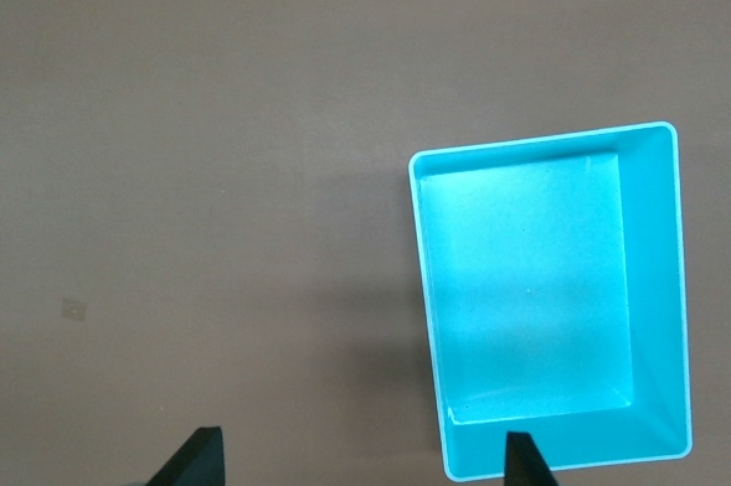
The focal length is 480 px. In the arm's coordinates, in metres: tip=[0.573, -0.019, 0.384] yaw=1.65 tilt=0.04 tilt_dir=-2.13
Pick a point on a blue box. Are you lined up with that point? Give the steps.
Blue box: pixel (664, 293)
Where the gripper would land: (398, 289)
Offset right in the image ≈ 0.264 m
Offset up in the image ≈ 0.003 m
Image right, in the arm's axes = (cos(yaw), sin(yaw)) = (cos(1.65), sin(1.65)) = (-0.079, 0.997)
Image up, in the arm's axes = (-sin(yaw), cos(yaw)) = (-0.997, -0.079)
Move = offset right × image right + offset up × image up = 0.264 × (-0.079, 0.997) + 0.003 × (-0.997, -0.079) = (-0.024, 0.263) m
Target = tip + move = (0.573, -0.019) + (-0.024, 0.263) = (0.549, 0.244) m
Length of the move = √((-0.024)² + 0.263²) = 0.264 m
Lined up (within 0.02 m)? 0.264 ≥ 0.02, so no
